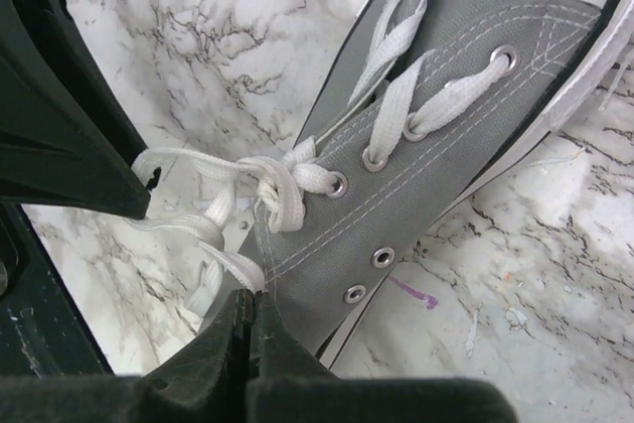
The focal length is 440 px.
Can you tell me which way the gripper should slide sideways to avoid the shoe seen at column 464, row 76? Left.
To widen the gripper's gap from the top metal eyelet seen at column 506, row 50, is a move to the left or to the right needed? Left.
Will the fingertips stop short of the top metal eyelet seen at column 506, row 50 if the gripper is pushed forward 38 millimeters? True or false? True.
